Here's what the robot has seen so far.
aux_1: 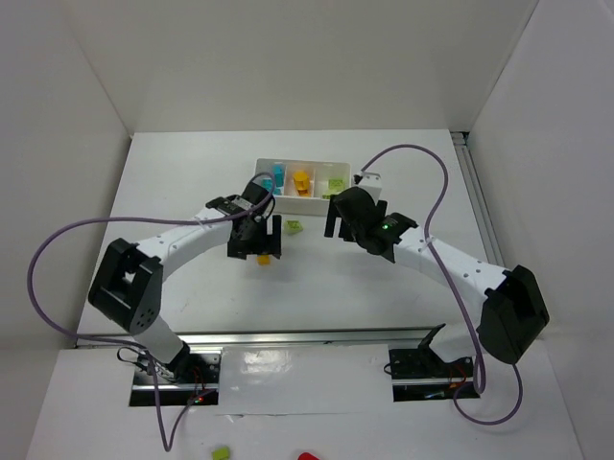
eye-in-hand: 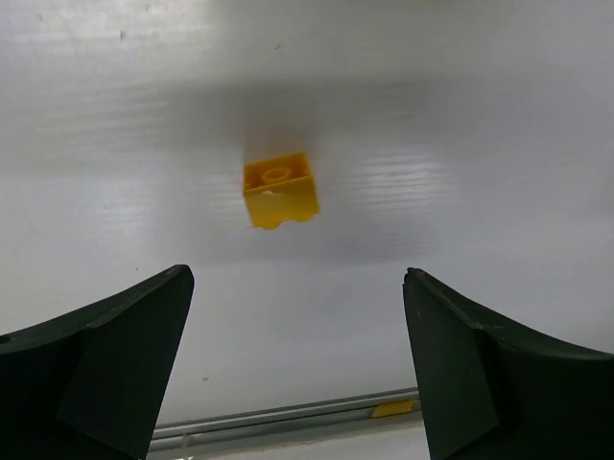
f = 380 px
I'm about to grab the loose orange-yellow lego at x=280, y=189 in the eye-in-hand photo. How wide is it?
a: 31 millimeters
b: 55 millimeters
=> a: 31 millimeters
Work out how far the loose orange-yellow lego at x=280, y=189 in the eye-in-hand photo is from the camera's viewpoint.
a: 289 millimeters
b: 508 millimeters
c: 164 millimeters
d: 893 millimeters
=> c: 164 millimeters
